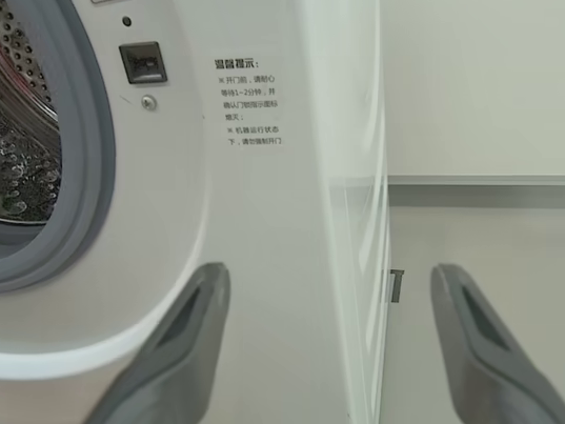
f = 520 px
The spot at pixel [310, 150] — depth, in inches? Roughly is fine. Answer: The spot at pixel [310, 150] sits about 9 in away.
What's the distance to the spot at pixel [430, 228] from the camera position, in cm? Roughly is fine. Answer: It's 82 cm away.
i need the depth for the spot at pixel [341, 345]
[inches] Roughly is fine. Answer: 12 in.
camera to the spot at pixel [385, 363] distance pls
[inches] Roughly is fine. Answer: I'd say 23 in.
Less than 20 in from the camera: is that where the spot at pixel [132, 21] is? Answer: yes
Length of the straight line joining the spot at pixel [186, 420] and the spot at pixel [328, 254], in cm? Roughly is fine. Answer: It comes to 19 cm.
